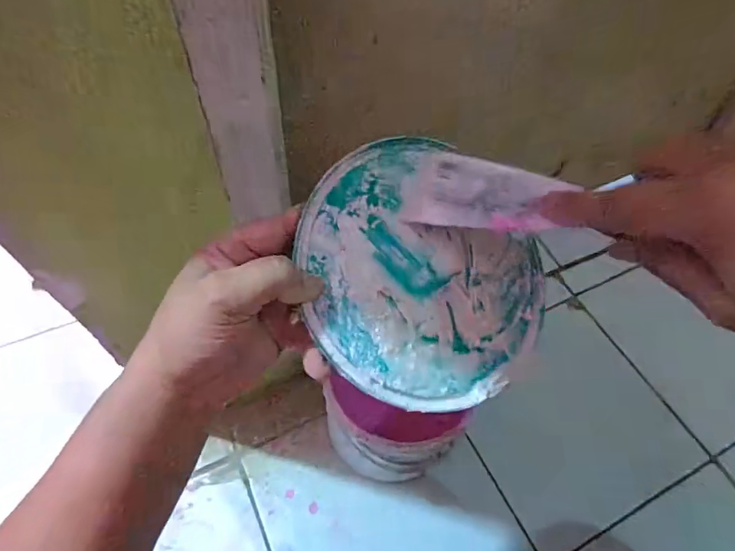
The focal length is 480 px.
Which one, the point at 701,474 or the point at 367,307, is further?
the point at 701,474

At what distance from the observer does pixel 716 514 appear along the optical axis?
629 millimetres

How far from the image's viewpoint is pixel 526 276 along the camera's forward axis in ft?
0.990

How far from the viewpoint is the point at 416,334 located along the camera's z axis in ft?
0.879

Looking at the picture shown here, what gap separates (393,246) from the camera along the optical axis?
0.274 meters

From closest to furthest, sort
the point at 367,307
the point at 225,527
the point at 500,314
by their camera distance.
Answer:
1. the point at 367,307
2. the point at 500,314
3. the point at 225,527

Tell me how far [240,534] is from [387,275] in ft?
1.587

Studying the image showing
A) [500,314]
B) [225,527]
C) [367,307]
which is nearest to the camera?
[367,307]

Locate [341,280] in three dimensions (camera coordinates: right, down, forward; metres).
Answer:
(-0.014, 0.003, 0.259)

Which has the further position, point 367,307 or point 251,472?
point 251,472

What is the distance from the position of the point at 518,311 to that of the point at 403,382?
0.298ft

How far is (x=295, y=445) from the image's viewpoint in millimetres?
634

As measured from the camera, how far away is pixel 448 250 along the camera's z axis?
284 millimetres

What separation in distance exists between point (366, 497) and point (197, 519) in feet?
0.694

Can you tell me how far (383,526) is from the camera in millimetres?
607

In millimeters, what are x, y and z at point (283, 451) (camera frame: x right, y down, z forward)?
(-111, 232, 630)

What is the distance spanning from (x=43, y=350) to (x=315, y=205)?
27.37 inches

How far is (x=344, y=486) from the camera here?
24.52 inches

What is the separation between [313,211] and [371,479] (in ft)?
1.567

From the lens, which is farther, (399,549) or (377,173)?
(399,549)

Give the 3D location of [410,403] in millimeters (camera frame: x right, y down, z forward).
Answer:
(23, 69, 256)

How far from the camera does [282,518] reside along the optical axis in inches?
23.63
